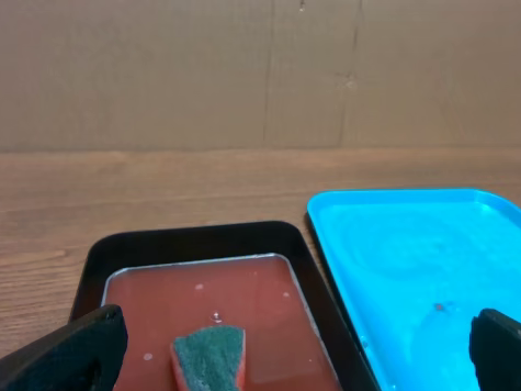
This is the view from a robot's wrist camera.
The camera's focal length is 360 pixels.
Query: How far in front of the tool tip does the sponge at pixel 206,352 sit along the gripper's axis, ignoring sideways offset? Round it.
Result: 10 cm.
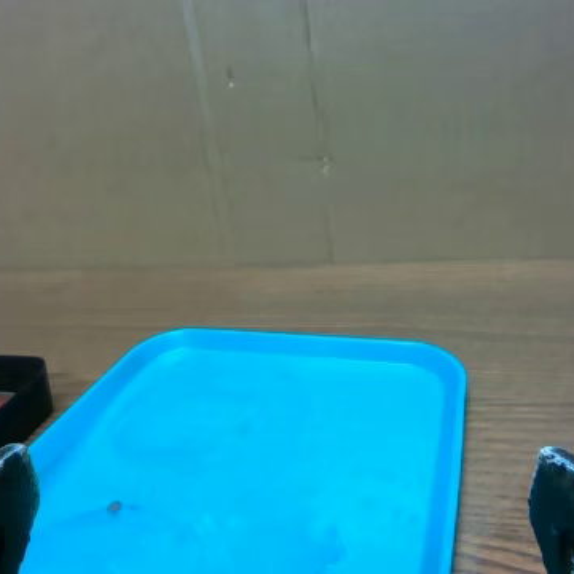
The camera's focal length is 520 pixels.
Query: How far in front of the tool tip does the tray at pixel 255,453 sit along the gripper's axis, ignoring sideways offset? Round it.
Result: 21 cm.
